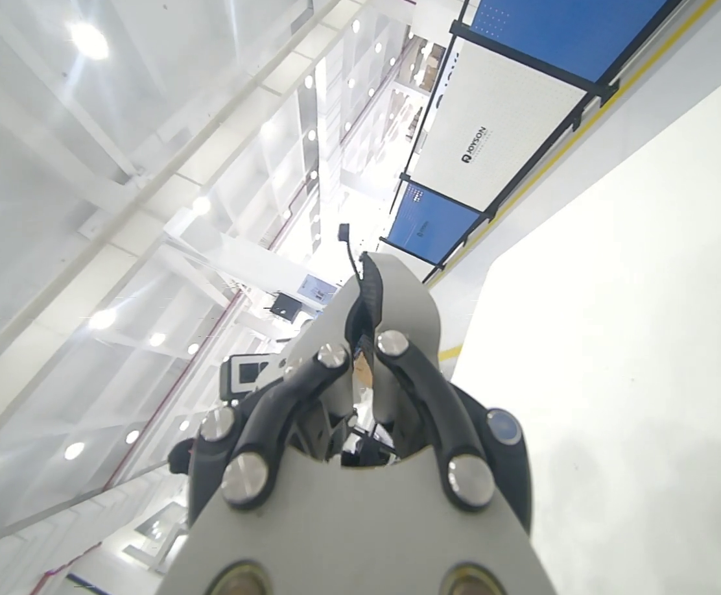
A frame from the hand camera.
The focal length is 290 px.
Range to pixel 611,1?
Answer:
121.2 centimetres
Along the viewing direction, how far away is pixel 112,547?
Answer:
468.4 centimetres
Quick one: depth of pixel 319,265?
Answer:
591.3 centimetres
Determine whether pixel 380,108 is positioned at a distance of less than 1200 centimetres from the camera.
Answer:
yes
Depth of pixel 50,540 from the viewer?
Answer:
390.5 centimetres
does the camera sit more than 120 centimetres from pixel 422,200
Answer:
yes
